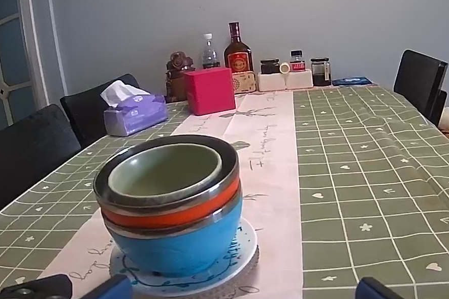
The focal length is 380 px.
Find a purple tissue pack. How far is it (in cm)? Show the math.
Location: (133, 114)
Endpoints: (105, 126), (165, 102)
Apparent size = sqrt((165 - 105)^2 + (126 - 102)^2) = 65 px
Real size ≈ 17.8 cm
Distance = focal length * real size / apparent size = 380 * 17.8 / 65 = 104.1 cm
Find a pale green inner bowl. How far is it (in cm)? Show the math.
Location: (170, 172)
Endpoints: (109, 188), (221, 159)
Apparent size = sqrt((221 - 109)^2 + (188 - 159)^2) = 116 px
Real size ≈ 10.1 cm
Distance = focal length * real size / apparent size = 380 * 10.1 / 116 = 33.1 cm
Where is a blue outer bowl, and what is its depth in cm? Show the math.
Location: (181, 255)
Endpoints: (128, 257), (235, 232)
Apparent size = sqrt((235 - 128)^2 + (257 - 232)^2) = 110 px
Real size ≈ 9.8 cm
Distance = focal length * real size / apparent size = 380 * 9.8 / 110 = 33.9 cm
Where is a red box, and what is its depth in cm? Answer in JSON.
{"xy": [210, 87], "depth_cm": 103.8}
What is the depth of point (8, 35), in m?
1.558
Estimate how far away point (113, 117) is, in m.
0.955
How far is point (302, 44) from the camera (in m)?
1.308
